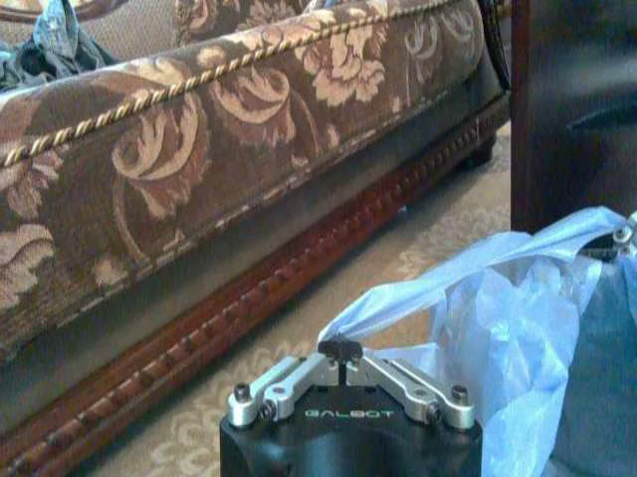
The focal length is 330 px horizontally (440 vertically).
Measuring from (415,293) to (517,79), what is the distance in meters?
0.408

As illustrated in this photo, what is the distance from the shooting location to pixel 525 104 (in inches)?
19.43

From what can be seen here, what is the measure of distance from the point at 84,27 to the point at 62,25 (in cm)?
40.4

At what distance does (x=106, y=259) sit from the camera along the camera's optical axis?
423 millimetres

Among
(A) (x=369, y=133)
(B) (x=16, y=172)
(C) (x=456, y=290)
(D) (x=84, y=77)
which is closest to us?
(C) (x=456, y=290)

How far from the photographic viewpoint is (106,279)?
426mm

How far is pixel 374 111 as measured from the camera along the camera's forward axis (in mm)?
663

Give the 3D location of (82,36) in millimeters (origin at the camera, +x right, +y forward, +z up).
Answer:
(-616, 824, 396)

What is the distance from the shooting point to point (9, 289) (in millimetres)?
369

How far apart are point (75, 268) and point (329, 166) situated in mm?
419

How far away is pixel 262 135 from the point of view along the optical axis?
1.748 feet

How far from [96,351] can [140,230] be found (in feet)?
0.585

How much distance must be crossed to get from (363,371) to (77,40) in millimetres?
1000

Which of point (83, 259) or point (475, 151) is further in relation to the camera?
point (475, 151)

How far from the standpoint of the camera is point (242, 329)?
62.7cm

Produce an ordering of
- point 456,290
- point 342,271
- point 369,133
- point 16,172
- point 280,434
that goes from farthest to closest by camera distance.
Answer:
point 342,271
point 369,133
point 16,172
point 456,290
point 280,434

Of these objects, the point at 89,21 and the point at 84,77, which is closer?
the point at 84,77

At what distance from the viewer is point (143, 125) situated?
17.48 inches

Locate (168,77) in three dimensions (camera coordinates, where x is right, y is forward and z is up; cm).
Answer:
(-22.5, 47.0, 18.1)

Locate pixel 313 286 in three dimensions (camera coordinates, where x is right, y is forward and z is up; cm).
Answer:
(-2.6, 83.7, -8.5)

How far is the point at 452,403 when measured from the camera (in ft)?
0.417

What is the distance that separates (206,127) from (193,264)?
0.601ft

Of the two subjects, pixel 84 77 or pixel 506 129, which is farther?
pixel 506 129
